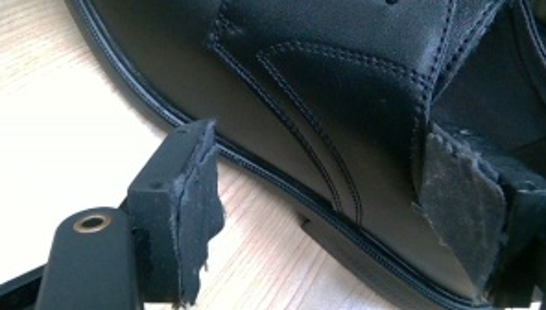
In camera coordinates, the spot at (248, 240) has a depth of 17.4 cm.
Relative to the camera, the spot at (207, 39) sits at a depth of 13.4 cm.
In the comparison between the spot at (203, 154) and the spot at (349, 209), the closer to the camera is the spot at (203, 154).
